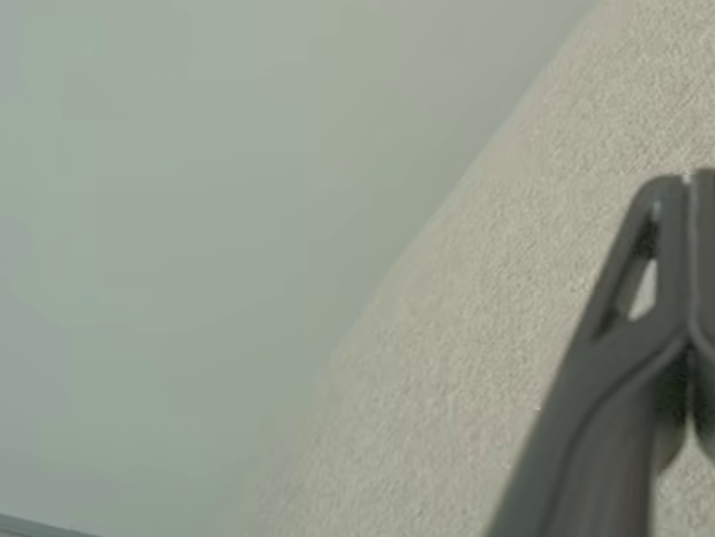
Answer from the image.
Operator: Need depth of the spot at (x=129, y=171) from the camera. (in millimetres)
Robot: 887 millimetres
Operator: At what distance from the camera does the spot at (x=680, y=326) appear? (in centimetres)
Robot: 7.7 centimetres
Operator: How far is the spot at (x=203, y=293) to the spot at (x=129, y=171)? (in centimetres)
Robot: 14.9 centimetres
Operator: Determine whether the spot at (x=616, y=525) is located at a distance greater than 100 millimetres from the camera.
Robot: No
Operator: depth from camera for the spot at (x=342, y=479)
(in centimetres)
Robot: 44.5 centimetres
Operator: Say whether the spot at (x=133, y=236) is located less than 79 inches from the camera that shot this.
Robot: Yes
